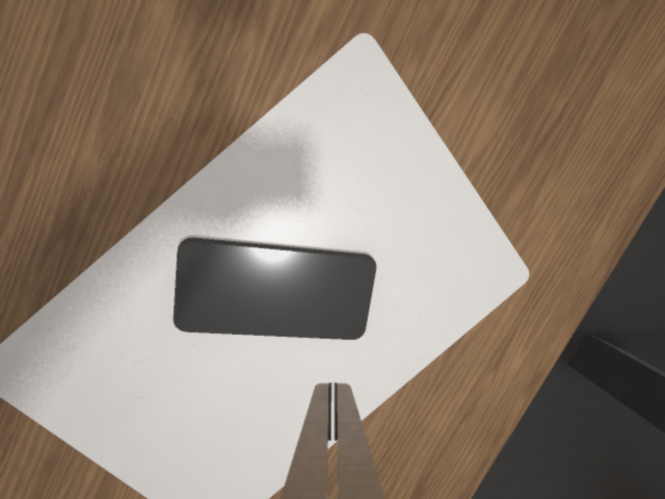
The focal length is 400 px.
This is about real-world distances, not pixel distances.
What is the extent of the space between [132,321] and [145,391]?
62 millimetres

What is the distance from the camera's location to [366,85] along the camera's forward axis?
0.989 ft

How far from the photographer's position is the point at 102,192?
0.286m

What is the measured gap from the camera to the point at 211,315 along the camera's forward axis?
31.5cm

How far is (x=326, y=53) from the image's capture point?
291 mm

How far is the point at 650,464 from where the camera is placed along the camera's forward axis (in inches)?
67.14

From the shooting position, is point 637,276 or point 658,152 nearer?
point 658,152

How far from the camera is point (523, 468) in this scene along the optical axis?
1.571 metres

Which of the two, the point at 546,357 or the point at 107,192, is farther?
the point at 546,357

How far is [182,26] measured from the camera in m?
0.270

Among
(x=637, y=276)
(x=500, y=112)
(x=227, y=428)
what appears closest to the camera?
(x=500, y=112)

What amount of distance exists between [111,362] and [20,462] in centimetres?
11.3

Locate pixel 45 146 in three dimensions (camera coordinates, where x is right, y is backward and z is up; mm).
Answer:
(-194, -272, 70)

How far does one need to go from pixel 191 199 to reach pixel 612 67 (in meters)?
0.359

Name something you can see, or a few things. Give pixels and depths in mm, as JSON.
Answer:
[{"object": "phone", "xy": [271, 290], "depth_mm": 319}]

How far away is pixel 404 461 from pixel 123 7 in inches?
17.43

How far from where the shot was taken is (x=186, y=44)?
0.273 m

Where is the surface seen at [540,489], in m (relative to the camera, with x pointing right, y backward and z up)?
(0.838, -1.618, -0.964)
